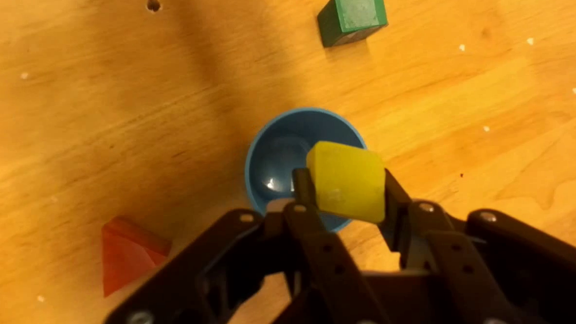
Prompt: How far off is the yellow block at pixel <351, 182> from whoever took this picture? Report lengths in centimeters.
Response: 15.1 centimeters

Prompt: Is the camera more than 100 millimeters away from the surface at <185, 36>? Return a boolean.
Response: True

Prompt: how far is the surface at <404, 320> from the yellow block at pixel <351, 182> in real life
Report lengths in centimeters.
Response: 7.5 centimeters

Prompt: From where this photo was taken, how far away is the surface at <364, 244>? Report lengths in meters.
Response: 0.318 meters

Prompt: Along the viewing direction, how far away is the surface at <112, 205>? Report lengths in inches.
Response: 10.8 inches

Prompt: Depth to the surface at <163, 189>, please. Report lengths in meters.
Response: 0.282 meters

